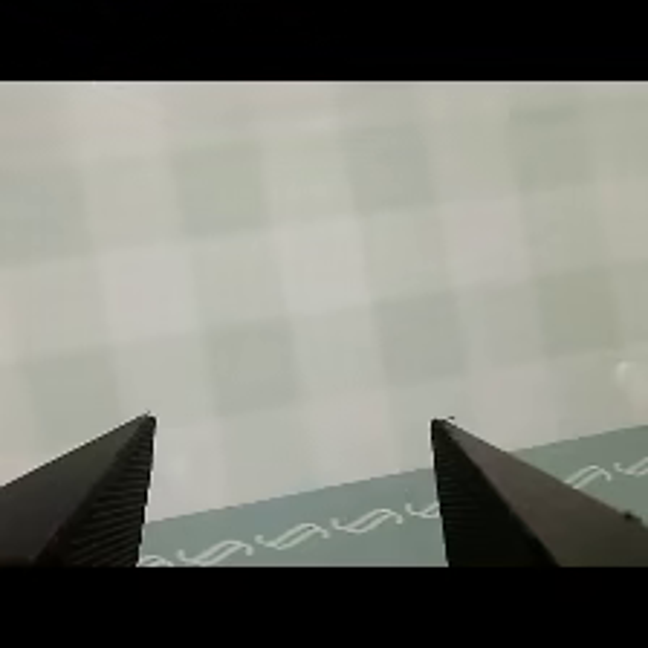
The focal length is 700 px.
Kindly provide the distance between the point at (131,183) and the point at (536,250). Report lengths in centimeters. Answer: Roughly 18.7 centimeters.
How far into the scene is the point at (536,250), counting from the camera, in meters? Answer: Roughly 0.327 meters.
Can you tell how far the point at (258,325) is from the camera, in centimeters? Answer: Roughly 30.7 centimeters.
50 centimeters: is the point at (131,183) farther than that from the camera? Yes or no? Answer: No.
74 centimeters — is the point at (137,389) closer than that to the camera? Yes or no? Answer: Yes.
